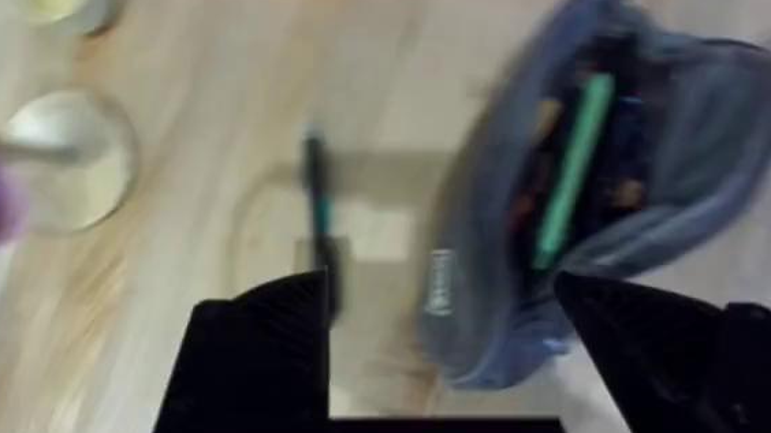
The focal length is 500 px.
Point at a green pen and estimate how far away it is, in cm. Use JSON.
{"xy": [578, 159], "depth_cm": 27.3}
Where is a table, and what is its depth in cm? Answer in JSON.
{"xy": [172, 280], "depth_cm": 35.5}
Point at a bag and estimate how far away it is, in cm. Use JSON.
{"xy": [663, 156], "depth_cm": 26.7}
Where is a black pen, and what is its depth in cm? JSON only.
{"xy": [319, 217], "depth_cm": 33.1}
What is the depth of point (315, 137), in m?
0.332
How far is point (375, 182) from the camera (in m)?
0.330
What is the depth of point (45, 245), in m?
0.371
